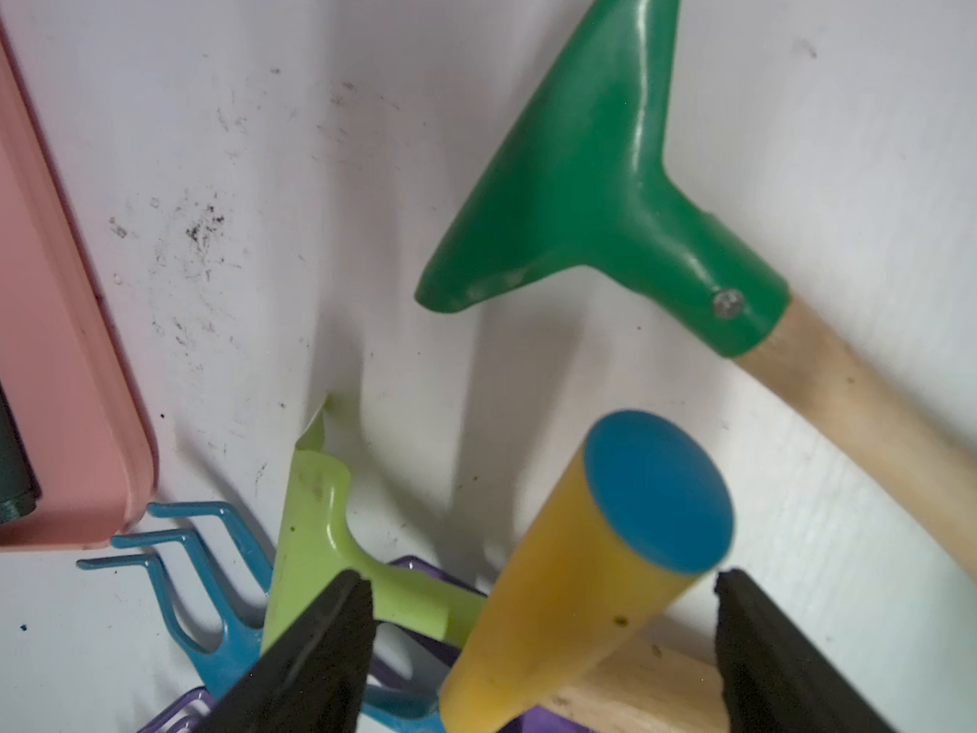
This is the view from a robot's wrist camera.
Should the operator aim the camera further right or left to push the pink tray at pixel (26, 262) out of the frame sooner?
Answer: Right
Which way, right or left, should the robot turn its wrist to bring the pink tray at pixel (26, 262) to the middle of the picture?
Answer: Left
